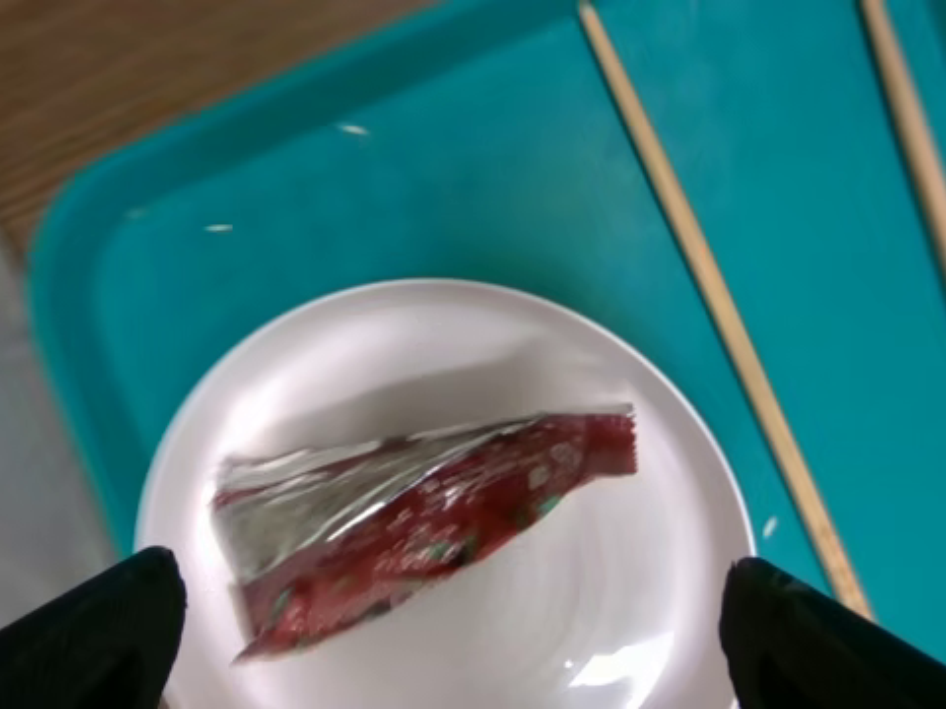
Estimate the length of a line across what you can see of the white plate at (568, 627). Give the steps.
Real size ≈ 17.7 cm
Edge pixels: (144, 494), (738, 494)
Apparent size = 738 − 144 = 594 px
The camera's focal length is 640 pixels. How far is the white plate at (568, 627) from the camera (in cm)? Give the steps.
Distance = focal length × real size / apparent size = 640 × 17.7 / 594 = 19.1 cm
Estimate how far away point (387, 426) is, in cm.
20.8
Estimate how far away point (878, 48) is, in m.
0.184
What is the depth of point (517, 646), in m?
0.211
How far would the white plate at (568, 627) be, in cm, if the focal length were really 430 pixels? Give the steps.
Distance = focal length × real size / apparent size = 430 × 17.7 / 594 = 12.8 cm
